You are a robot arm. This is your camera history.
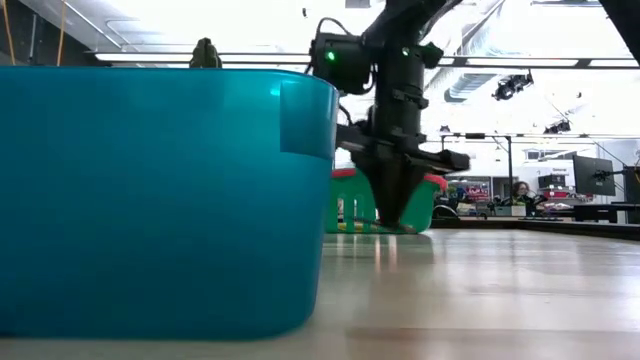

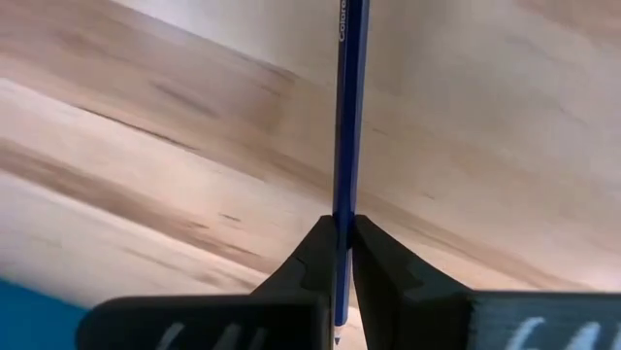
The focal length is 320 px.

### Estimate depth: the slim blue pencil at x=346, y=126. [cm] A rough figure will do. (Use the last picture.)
Approximately 10cm

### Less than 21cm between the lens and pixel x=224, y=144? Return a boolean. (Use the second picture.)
True

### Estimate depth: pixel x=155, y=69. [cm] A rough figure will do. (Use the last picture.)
Approximately 11cm

